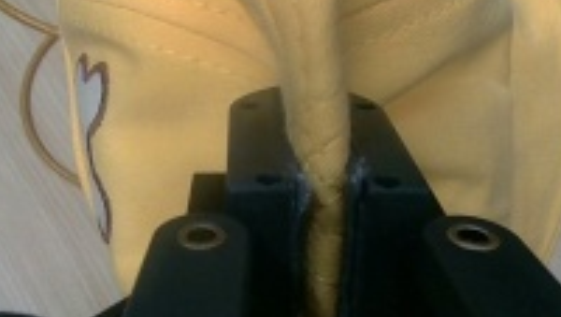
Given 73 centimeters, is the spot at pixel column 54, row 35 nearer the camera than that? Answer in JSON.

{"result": true}

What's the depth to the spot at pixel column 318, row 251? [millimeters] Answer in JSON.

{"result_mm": 90}

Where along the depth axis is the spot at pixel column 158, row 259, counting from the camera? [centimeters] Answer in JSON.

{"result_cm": 6.9}

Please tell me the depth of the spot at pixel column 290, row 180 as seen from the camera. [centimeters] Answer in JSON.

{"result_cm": 8.2}

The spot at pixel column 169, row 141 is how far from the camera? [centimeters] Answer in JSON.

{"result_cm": 13.5}

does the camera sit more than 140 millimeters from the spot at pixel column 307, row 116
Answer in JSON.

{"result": false}

